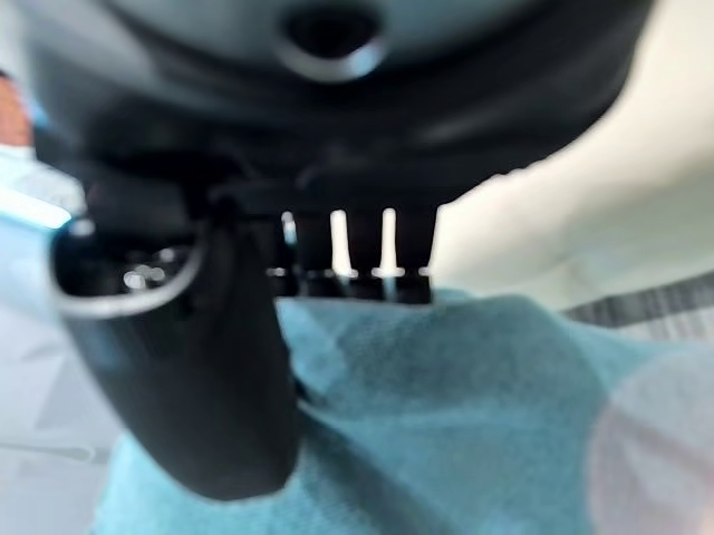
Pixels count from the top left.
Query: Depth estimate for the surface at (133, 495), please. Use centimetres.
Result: 10.1
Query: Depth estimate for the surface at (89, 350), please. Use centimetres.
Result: 6.0
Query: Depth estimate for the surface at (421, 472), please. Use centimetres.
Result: 10.4
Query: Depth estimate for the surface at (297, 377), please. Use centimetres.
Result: 9.6
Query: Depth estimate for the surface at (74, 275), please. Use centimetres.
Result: 6.0
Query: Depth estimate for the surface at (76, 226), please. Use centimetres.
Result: 6.4
